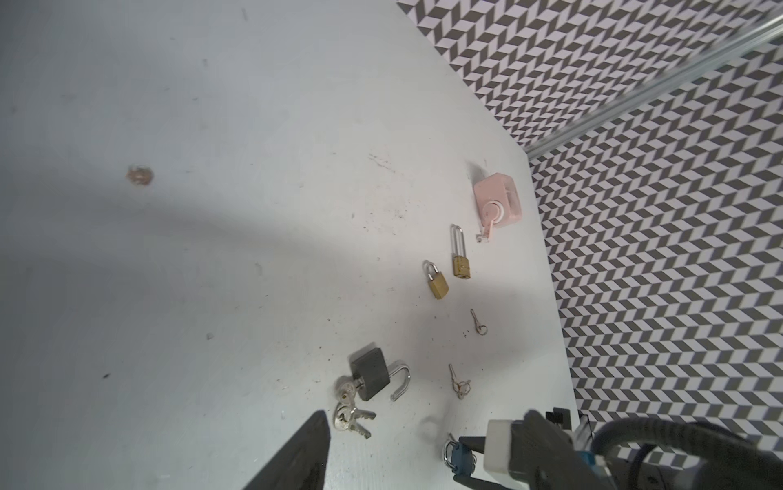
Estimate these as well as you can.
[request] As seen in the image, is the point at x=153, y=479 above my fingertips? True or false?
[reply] false
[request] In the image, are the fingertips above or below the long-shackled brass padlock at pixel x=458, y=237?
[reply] below
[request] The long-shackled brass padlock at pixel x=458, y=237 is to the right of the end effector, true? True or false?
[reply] true
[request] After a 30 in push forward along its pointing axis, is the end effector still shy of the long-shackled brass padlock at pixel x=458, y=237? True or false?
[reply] false
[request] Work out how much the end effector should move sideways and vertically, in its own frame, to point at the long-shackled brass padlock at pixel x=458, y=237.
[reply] 2.3 in to the right and 2.3 in down
